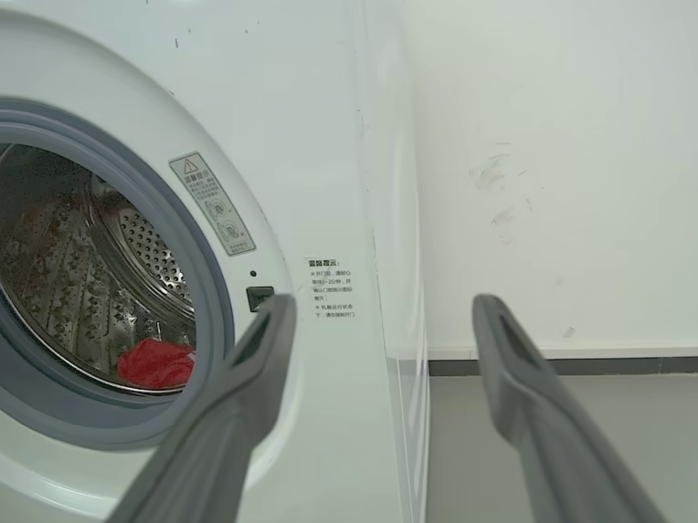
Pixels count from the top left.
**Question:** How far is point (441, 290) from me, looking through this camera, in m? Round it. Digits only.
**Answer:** 0.99

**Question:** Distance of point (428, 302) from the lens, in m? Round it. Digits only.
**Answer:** 0.99

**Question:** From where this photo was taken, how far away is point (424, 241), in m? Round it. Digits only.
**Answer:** 0.94

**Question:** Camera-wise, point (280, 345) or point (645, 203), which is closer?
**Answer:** point (280, 345)

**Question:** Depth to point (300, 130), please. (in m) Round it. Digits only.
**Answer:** 0.30

